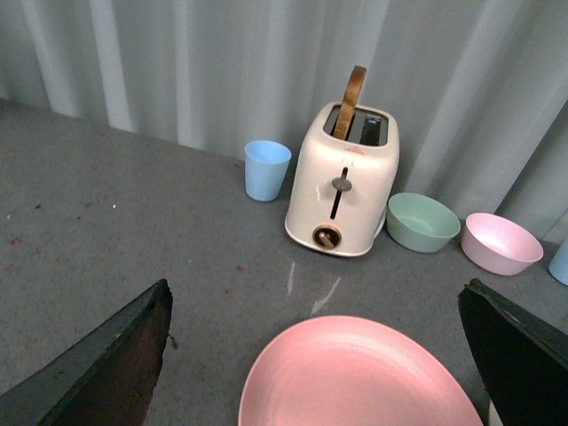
Where do I need to move, side to side and up and down, to be pointing at the pink plate seen at column 334, row 370? Measure in millimeters.
Answer: Shift it 46mm right and 263mm down.
Would the hand remain short of the pink plate seen at column 334, row 370 following a 300mm forward move along its axis?
Answer: no
